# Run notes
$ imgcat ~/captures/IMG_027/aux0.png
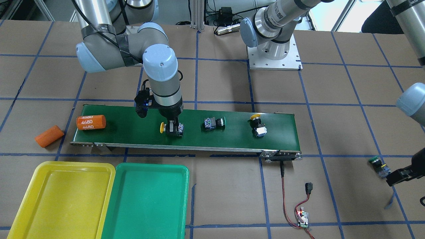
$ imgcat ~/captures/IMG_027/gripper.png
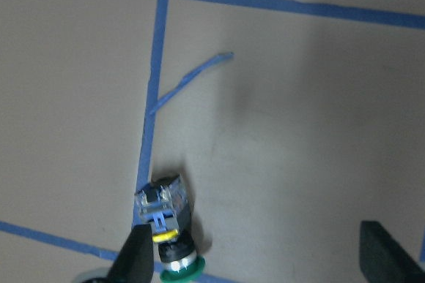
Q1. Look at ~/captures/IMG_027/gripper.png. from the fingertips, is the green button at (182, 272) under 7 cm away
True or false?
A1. False

